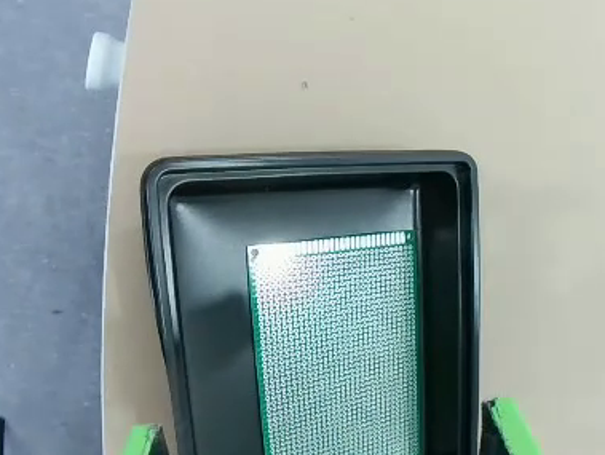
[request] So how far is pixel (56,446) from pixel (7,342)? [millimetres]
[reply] Best guess: 233mm.
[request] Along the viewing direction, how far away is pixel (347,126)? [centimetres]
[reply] Somewhere near 25.0cm.
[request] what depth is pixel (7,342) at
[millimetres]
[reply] About 994mm.
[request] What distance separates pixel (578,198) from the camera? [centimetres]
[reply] The camera is 31.0cm from pixel (578,198).
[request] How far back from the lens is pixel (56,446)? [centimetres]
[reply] Looks like 103.4cm.
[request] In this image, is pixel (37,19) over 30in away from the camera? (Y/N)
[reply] Y
